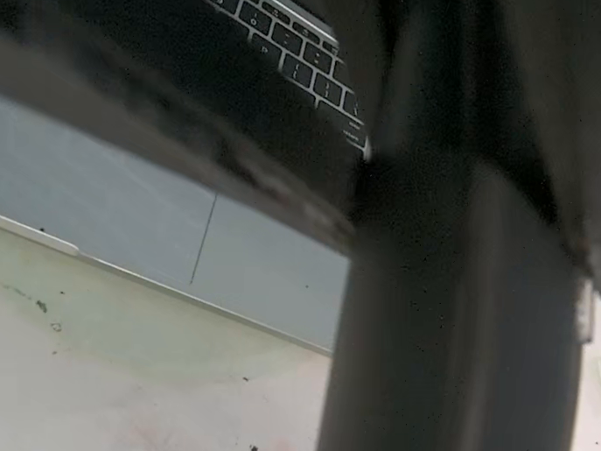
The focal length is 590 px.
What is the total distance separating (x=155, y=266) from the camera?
273mm

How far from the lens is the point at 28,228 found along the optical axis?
0.257m

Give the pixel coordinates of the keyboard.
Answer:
[287,45]

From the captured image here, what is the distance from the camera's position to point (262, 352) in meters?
0.274

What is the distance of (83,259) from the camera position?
0.862 feet

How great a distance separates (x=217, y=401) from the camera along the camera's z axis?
252 millimetres

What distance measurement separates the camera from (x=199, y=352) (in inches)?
10.29

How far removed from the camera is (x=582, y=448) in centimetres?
33.7

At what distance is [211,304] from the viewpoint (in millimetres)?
274
